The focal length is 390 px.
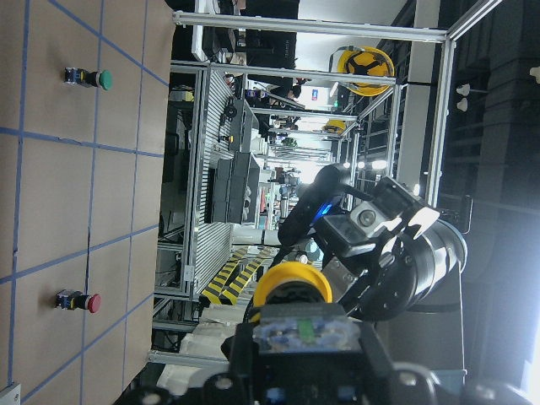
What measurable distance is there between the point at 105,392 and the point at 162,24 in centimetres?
109.3

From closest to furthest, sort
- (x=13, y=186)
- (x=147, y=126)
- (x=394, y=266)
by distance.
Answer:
(x=394, y=266)
(x=13, y=186)
(x=147, y=126)

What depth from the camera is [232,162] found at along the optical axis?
2.228 meters

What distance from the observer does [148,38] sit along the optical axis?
112.1cm

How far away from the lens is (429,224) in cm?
25.6

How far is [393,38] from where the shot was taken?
4.341 ft

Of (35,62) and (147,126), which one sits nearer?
(35,62)

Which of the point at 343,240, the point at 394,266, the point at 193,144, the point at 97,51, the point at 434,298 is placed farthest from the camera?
the point at 193,144

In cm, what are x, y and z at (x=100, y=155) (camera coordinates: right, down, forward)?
(-39.9, -11.3, 91.1)

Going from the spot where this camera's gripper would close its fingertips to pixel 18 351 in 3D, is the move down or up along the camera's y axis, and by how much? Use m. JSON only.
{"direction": "down", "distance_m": 0.201}

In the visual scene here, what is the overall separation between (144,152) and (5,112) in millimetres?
579

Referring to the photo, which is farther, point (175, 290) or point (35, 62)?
point (175, 290)

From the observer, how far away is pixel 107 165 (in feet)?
3.113

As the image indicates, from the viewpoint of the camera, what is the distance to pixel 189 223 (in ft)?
6.356

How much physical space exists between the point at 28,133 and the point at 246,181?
5.246 ft

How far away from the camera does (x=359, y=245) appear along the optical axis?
19.1 cm

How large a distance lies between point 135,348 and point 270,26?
114.9 cm

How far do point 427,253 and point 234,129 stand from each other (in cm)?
247.3

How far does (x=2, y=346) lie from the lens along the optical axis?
0.644m

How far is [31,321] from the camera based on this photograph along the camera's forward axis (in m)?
0.716

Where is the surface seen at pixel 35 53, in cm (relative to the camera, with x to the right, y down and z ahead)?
(-39.9, -25.3, 65.5)

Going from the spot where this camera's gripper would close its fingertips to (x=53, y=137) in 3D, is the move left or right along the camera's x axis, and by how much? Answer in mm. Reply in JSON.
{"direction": "left", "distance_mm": 421}

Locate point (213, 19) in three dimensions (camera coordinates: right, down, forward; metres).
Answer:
(-0.195, -0.616, 1.306)

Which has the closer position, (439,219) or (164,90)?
(439,219)

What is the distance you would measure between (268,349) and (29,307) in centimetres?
73.7

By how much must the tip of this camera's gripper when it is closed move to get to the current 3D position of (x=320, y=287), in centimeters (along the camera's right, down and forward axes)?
(1.1, -1.7, 3.1)

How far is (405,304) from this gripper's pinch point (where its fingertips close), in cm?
13.9
